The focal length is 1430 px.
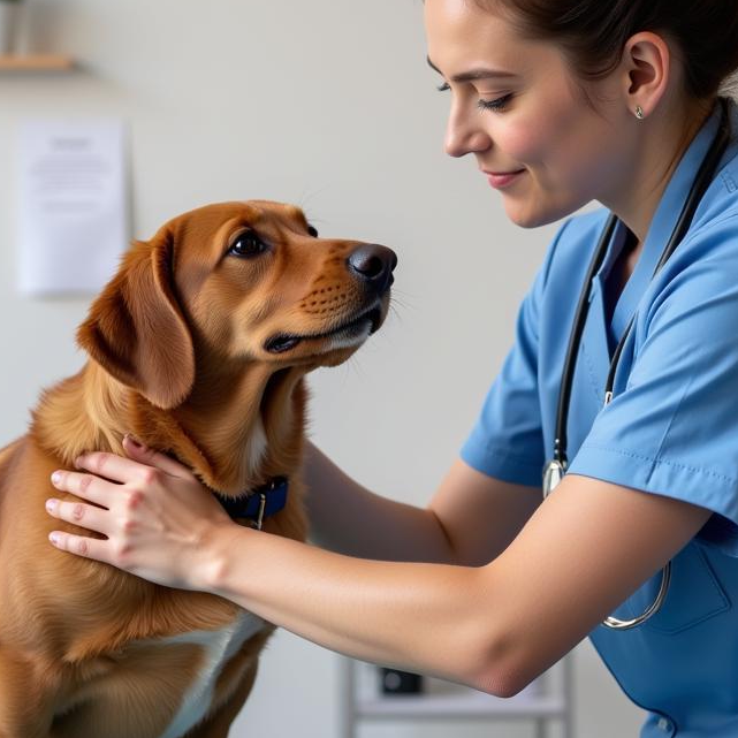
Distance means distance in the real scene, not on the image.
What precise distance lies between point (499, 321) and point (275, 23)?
818mm

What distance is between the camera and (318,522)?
1.59 m

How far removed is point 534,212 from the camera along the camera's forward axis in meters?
1.35

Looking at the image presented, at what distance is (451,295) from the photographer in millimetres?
3179

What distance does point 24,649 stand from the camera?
1.24 m

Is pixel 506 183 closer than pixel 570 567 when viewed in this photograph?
No

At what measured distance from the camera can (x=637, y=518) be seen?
114 centimetres

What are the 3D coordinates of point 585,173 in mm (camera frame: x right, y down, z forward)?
(196, -178, 1305)

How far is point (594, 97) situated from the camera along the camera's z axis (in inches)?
50.1

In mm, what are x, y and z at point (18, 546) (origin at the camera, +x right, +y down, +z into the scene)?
(-313, 158, 1276)

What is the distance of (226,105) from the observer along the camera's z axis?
123 inches

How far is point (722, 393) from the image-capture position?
1136 millimetres

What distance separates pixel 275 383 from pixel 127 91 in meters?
1.86

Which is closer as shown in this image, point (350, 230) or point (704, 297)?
point (704, 297)

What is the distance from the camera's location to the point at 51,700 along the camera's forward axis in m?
1.25

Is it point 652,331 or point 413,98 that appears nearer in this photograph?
point 652,331

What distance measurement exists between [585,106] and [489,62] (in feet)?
0.31

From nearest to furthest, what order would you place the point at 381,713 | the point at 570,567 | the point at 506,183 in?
the point at 570,567, the point at 506,183, the point at 381,713

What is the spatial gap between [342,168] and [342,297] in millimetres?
1842

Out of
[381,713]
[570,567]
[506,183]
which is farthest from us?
[381,713]

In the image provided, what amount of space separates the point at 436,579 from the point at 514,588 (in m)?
0.07

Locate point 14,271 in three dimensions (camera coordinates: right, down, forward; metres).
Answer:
(-0.78, -0.21, 3.12)

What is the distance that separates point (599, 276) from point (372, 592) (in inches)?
18.1
